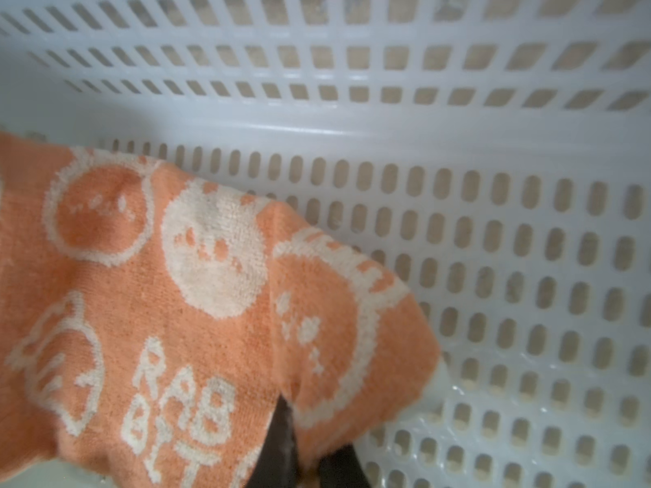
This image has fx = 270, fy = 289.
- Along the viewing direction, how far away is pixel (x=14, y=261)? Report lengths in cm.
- 8.7 centimeters
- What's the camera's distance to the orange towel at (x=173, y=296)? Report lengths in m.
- 0.099 meters
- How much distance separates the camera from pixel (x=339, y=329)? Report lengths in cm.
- 7.4 centimeters
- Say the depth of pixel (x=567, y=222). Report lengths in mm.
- 101 millimeters
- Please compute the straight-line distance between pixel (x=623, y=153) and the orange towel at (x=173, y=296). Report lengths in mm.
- 157 millimeters
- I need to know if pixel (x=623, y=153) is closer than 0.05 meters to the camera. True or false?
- False
